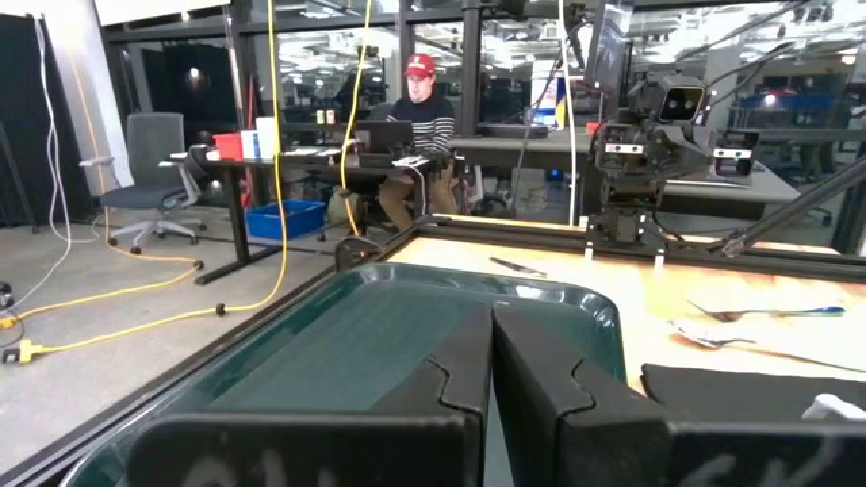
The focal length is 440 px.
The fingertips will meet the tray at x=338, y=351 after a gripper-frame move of 11.0 cm to the left, 19.3 cm down and 28.3 cm forward.
